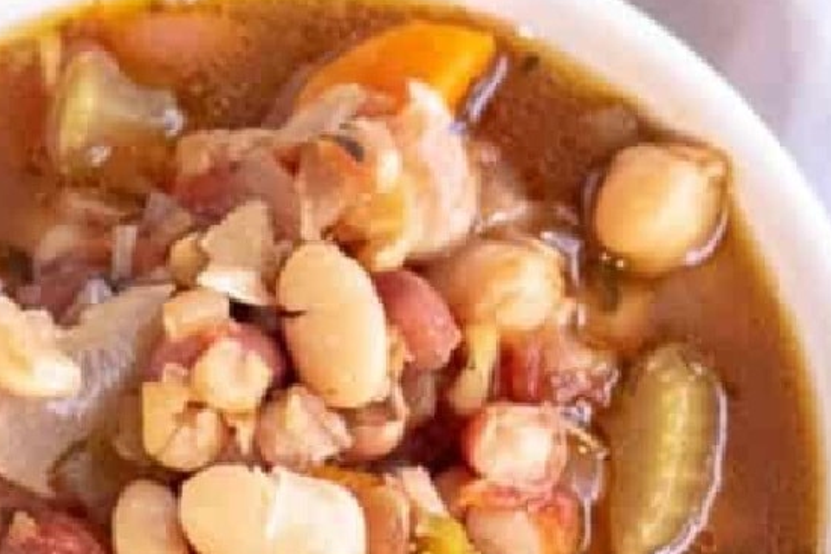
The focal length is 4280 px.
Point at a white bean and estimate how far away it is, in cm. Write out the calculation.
Pixel: (273, 526)
Opposite edges: (180, 503), (365, 545)
Size in the image = sqrt((365 - 180)^2 + (545 - 503)^2) = 190 px
Real size ≈ 1.8 cm
Distance = focal length * real size / size in the image = 4280 * 1.8 / 190 = 40.5 cm
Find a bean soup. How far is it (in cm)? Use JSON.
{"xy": [267, 489], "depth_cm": 40.0}
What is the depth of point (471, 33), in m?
0.439
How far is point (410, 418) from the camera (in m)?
0.418
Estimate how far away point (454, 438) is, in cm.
42.0
